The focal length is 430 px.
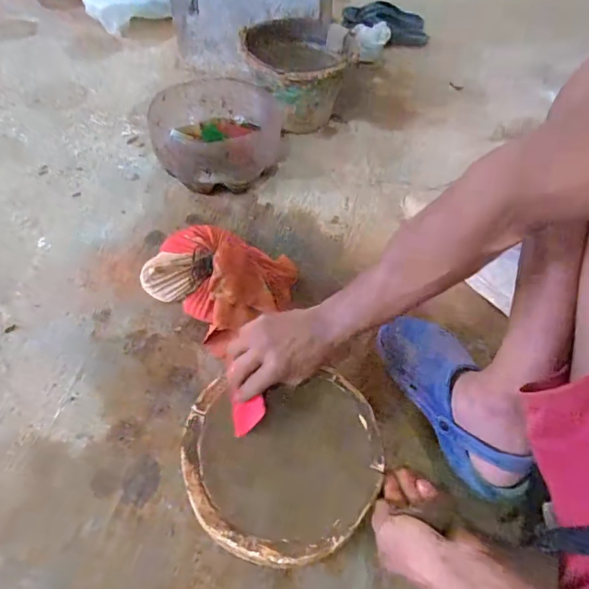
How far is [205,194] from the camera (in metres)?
0.827

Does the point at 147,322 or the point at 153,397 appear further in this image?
the point at 147,322

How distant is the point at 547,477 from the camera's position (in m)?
0.424

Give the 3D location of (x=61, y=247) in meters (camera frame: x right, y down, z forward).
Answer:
(-0.403, -0.081, 0.749)

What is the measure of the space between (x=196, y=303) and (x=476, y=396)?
40.3cm

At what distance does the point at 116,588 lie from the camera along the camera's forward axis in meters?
0.463

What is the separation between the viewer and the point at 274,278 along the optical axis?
2.215ft

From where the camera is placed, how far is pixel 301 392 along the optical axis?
0.554m

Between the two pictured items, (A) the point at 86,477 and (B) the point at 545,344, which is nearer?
(B) the point at 545,344

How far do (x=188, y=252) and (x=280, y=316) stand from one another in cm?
21.7

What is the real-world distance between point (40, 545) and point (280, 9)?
1.112 meters

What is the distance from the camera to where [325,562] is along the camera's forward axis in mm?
481

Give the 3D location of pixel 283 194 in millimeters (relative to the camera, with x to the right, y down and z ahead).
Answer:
(-21, -197, 857)

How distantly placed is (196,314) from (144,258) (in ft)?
0.564

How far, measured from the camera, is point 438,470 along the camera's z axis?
552 mm

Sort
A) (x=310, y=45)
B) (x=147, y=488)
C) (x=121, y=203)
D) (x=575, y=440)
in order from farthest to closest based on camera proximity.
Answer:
(x=310, y=45)
(x=121, y=203)
(x=147, y=488)
(x=575, y=440)

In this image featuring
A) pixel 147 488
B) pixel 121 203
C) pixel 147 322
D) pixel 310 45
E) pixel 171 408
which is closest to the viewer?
pixel 147 488

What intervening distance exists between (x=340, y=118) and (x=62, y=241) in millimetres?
658

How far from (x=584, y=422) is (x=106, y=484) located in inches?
20.53

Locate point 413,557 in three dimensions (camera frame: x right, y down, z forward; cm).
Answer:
(10.5, 23.1, 37.9)

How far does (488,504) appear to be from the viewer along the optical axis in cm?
51.9

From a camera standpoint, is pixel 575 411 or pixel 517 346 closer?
pixel 575 411

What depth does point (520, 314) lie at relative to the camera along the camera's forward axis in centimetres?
48.5
